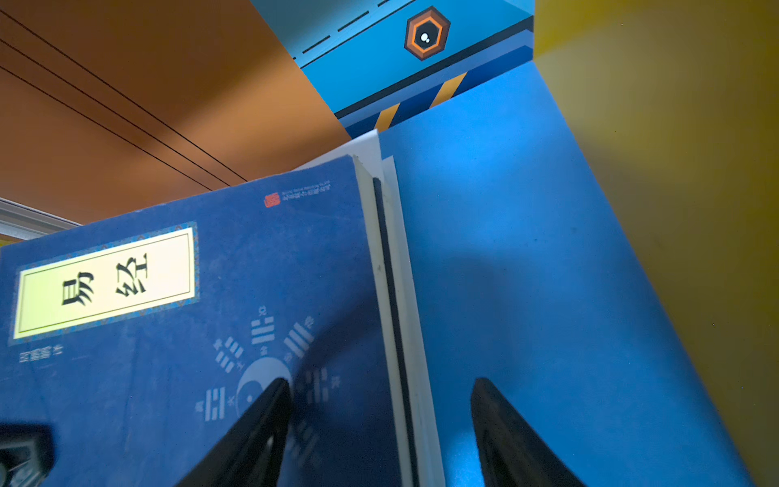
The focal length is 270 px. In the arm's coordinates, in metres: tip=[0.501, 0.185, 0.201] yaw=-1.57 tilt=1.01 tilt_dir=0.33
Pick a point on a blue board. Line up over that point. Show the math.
Blue board: pixel (542, 315)
Where the gripper would land: (377, 392)
Gap right in the image ~ 0.057 m
Gap up in the image ~ 0.027 m
Image right, in the arm's axes = (cos(yaw), sin(yaw)) = (cos(-1.57), sin(-1.57)) = (0.001, -1.000)
Image up, in the arm's axes = (-sin(yaw), cos(yaw)) = (1.000, 0.001)
Move = gap right * image right + gap up * image up = 0.057 * (0.001, -1.000) + 0.027 * (1.000, 0.001) = (0.027, -0.057) m
New position = tip + move = (0.501, 0.185) + (0.027, -0.057) = (0.528, 0.128) m
Length of the move = sqrt(0.027**2 + (-0.057)**2) = 0.063 m
Already lined up (within 0.02 m)? 0.063 >= 0.02, so no
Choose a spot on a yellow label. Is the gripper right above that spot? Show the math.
Yellow label: pixel (136, 276)
Where the gripper would land: (377, 392)
Gap right in the image ~ -0.099 m
Gap up in the image ~ 0.043 m
Image right, in the arm's axes = (cos(yaw), sin(yaw)) = (cos(-1.57), sin(-1.57)) = (0.001, -1.000)
Image up, in the arm's axes = (-sin(yaw), cos(yaw)) = (1.000, 0.001)
Move = gap right * image right + gap up * image up = -0.099 * (0.001, -1.000) + 0.043 * (1.000, 0.001) = (0.043, 0.099) m
New position = tip + move = (0.501, 0.185) + (0.043, 0.099) = (0.544, 0.284) m
Length of the move = sqrt(0.043**2 + 0.099**2) = 0.108 m
Lined up (within 0.02 m)? 0.108 >= 0.02, so no
